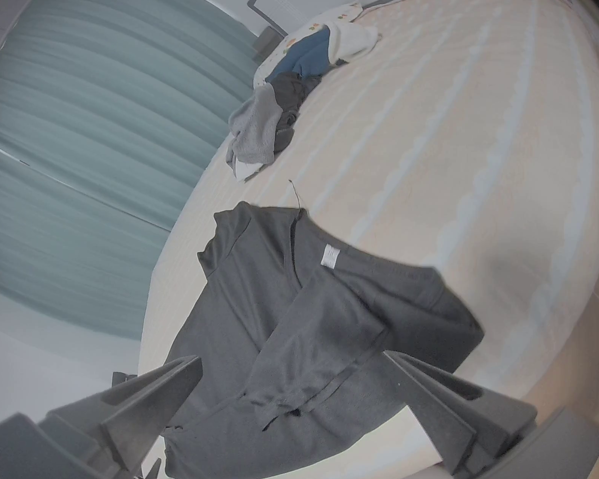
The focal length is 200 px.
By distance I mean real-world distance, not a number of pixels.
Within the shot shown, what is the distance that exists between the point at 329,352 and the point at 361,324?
0.120ft

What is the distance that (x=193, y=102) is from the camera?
3.773ft

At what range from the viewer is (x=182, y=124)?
1187mm

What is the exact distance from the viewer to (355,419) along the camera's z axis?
106mm

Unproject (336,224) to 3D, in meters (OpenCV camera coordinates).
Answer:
(0.040, -0.016, 0.209)

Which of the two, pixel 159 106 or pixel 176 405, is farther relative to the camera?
pixel 159 106

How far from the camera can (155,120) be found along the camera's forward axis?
107.3 cm

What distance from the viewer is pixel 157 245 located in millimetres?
1485

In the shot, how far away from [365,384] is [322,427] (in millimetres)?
55

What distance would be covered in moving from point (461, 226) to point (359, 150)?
15.4 cm

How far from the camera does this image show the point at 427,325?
10.9 centimetres

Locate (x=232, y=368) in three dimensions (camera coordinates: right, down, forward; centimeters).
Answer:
(-8.8, 17.0, 21.7)

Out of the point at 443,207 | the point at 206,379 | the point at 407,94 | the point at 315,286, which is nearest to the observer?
the point at 443,207

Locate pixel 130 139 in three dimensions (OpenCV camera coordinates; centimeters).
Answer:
(-118.7, -75.5, 103.4)

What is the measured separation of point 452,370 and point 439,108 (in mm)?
246

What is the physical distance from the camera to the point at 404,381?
63mm

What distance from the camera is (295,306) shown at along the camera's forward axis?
187 millimetres

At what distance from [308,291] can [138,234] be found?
181.1 cm

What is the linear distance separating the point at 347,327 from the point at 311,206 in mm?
155

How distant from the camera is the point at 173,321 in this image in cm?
46.6

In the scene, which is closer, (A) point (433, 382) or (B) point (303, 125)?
(A) point (433, 382)

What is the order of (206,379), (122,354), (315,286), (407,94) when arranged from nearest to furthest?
1. (315,286)
2. (407,94)
3. (206,379)
4. (122,354)
